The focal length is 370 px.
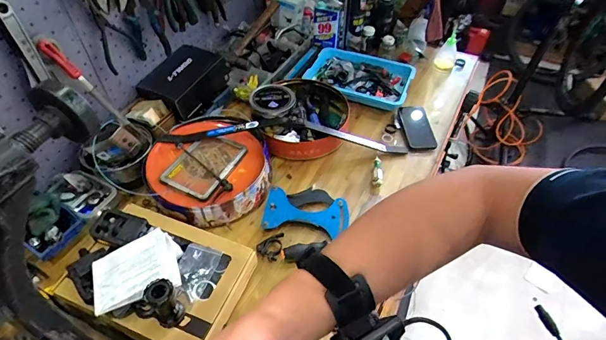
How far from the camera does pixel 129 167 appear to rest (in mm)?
884

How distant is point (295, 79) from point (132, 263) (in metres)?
0.70

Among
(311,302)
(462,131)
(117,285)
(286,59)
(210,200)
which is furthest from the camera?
(462,131)

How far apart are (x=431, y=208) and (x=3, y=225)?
34.8 centimetres

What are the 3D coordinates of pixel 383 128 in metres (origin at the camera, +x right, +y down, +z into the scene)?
(0.243, -0.125, 1.112)

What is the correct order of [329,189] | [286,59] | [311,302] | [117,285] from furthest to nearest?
[286,59]
[329,189]
[117,285]
[311,302]

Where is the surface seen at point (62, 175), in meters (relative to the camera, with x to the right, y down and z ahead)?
(-0.568, 0.013, 0.873)

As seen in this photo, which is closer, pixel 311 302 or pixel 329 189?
pixel 311 302

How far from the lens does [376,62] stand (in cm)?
126.3

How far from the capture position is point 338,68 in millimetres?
1242

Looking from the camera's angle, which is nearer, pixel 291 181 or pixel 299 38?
pixel 291 181

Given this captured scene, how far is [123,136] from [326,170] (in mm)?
502

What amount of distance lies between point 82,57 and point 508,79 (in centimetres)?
214.5

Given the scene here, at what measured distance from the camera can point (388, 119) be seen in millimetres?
1152

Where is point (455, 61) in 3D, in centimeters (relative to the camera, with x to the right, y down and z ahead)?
(57.1, -40.6, 137.9)

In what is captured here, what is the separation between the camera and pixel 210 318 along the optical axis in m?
0.66

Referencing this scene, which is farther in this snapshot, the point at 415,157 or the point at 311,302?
the point at 415,157

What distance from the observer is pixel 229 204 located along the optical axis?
2.649ft

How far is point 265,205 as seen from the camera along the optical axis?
2.867 ft

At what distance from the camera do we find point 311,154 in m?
0.99

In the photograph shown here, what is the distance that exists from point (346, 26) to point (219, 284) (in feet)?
3.10

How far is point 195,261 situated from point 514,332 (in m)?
1.17

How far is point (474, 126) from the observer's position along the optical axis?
229.3cm
